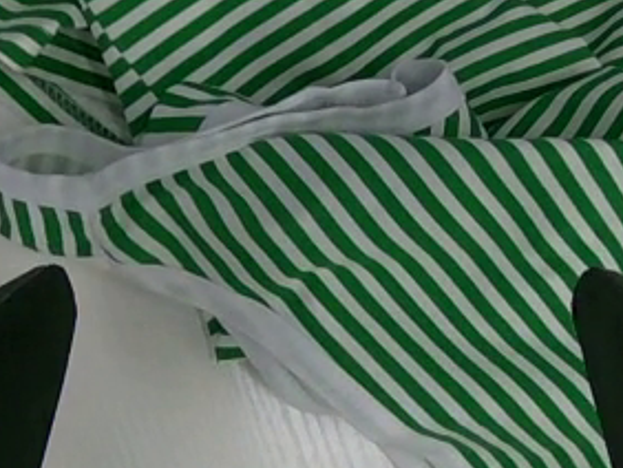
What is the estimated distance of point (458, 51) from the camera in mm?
325

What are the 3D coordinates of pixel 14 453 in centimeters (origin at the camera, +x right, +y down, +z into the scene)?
(-4.3, 3.2, 12.8)

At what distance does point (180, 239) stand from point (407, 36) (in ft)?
0.389

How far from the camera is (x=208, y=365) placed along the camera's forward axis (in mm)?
322

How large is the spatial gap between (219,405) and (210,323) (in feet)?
0.102

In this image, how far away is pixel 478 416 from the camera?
0.303m

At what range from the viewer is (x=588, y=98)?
0.971ft

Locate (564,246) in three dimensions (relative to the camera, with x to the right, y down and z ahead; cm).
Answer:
(8.4, 0.4, 28.4)

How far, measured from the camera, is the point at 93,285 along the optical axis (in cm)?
31.3

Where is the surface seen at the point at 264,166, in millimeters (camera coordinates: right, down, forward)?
(-15, -22, 279)

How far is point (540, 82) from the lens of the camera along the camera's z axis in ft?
1.068

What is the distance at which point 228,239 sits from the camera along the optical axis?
0.909 ft

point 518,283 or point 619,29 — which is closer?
point 518,283

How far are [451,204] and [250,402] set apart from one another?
11.1 cm

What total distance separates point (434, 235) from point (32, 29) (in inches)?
5.80

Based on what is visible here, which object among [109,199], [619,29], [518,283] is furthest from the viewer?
[619,29]

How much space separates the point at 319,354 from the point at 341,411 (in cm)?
2.1

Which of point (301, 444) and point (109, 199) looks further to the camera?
point (301, 444)

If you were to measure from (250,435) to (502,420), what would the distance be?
9.2cm

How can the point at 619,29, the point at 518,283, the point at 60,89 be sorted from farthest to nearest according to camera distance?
the point at 619,29 → the point at 60,89 → the point at 518,283

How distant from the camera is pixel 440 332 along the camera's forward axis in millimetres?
289

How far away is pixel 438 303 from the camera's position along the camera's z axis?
28.6 cm

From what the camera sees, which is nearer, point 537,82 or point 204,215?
point 204,215
